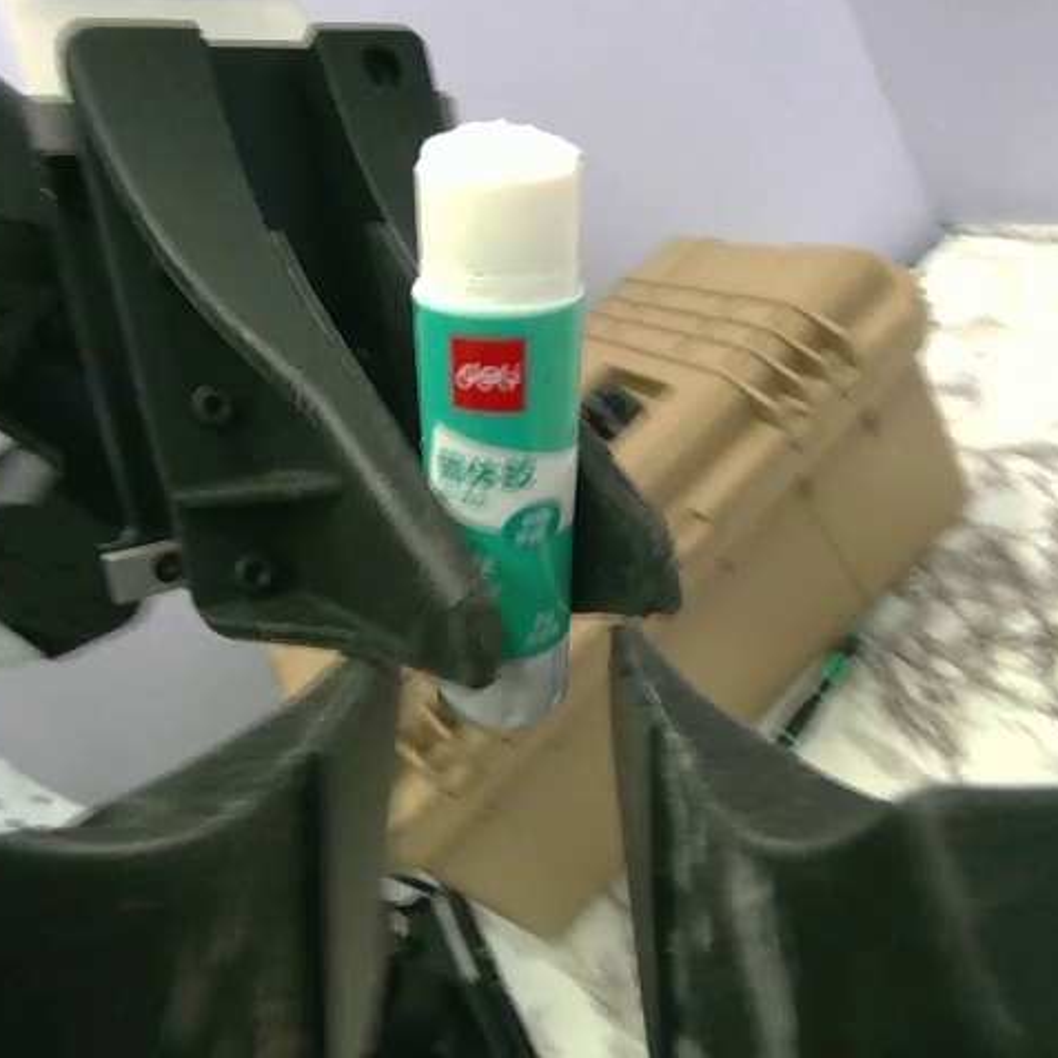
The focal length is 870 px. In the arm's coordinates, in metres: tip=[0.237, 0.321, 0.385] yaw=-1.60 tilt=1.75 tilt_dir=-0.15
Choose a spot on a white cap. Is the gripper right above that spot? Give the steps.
White cap: at (500, 182)
Going straight down, the gripper lands at: (509, 645)
Offset right in the image ≈ 0.045 m
Offset up in the image ≈ -0.010 m (measured parallel to the ground, though from here the point appears above the landing spot)
Image right, in the arm's axes = (cos(yaw), sin(yaw)) = (cos(-1.60), sin(-1.60)) = (-0.029, -1.000)
Image up, in the arm's axes = (-sin(yaw), cos(yaw)) = (1.000, -0.029)
Move = offset right × image right + offset up × image up = 0.045 × (-0.029, -1.000) + (-0.010) × (1.000, -0.029) = (-0.011, -0.045) m
Goal = tip + move = (0.237, 0.321) + (-0.011, -0.045) = (0.226, 0.276) m
Distance to move = √((-0.011)² + (-0.045)²) = 0.046 m
Lined up (within 0.02 m)? 0.046 ≥ 0.02, so no
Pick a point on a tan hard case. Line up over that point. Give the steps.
Tan hard case: at (790, 446)
Going straight down, the gripper lands at: (509, 645)
Offset right in the image ≈ 0.034 m
Offset up in the image ≈ 0.292 m
Image right, in the arm's axes = (cos(yaw), sin(yaw)) = (cos(-1.60), sin(-1.60)) = (-0.029, -1.000)
Image up, in the arm's axes = (-sin(yaw), cos(yaw)) = (1.000, -0.029)
Move = offset right × image right + offset up × image up = 0.034 × (-0.029, -1.000) + 0.292 × (1.000, -0.029) = (0.291, -0.042) m
Goal = tip + move = (0.237, 0.321) + (0.291, -0.042) = (0.528, 0.279) m
Distance to move = √(0.291² + (-0.042)²) = 0.294 m
Lined up to begin with (within 0.02 m)? 0.294 ≥ 0.02, so no
